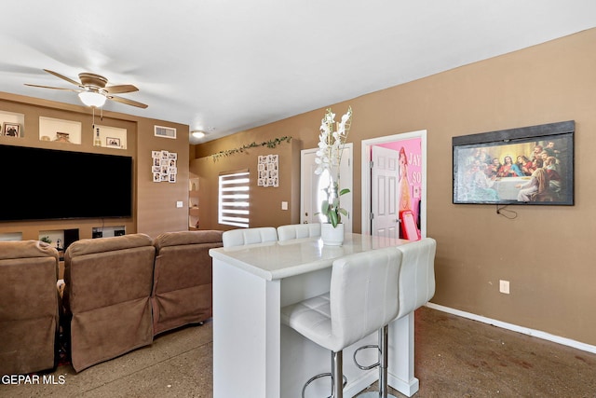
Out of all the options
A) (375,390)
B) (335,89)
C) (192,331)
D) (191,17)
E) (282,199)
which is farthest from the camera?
(282,199)

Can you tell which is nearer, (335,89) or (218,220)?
(335,89)

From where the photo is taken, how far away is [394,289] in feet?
4.54

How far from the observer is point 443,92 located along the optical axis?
3189 mm

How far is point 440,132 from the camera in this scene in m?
3.21

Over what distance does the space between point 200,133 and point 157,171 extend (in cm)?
139

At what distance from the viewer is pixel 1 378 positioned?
188 centimetres

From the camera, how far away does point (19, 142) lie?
409 cm

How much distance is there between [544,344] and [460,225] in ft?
4.00

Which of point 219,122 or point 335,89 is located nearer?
point 335,89

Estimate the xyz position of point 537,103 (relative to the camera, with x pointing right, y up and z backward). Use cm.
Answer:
(221, 88, -260)

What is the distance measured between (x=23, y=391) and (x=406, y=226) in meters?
4.95

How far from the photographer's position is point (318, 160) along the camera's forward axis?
6.11ft

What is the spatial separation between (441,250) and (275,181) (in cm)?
290

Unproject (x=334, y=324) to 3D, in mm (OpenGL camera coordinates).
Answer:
(153, -523, -1173)

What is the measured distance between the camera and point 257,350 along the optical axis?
130 cm

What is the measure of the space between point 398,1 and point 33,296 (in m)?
3.24

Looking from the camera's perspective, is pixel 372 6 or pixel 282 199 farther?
pixel 282 199

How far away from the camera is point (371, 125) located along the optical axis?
12.6 ft

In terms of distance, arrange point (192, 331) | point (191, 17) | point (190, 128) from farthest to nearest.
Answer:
1. point (190, 128)
2. point (192, 331)
3. point (191, 17)

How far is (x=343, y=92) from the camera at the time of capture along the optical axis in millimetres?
3832

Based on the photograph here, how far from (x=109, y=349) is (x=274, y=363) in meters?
1.65

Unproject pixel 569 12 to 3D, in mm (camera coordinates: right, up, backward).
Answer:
(2081, 1427, -2162)
